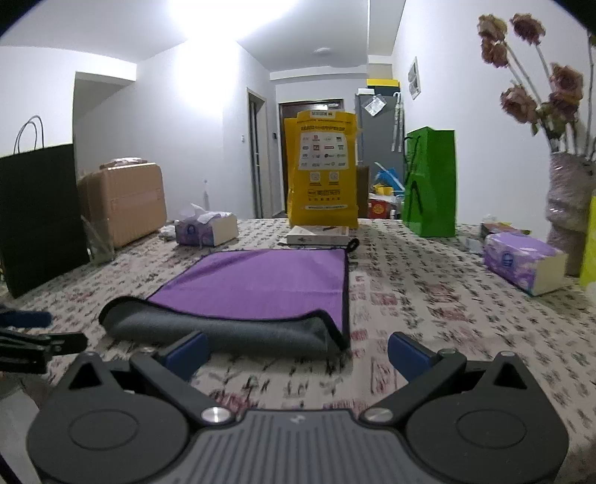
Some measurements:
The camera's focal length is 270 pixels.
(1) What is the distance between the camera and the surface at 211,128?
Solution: Roughly 2.71 metres.
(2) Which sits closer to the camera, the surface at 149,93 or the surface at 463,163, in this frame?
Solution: The surface at 463,163.
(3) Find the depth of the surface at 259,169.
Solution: Roughly 4.02 metres.
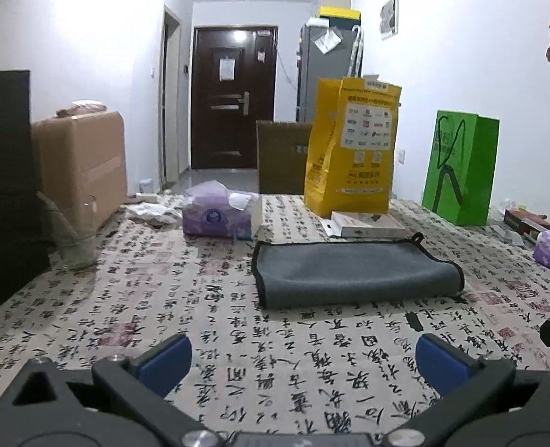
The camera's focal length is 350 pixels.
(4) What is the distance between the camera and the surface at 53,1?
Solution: Roughly 2.25 metres.
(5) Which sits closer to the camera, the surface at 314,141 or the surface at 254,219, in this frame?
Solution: The surface at 254,219.
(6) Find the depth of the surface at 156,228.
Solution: Roughly 0.68 metres.
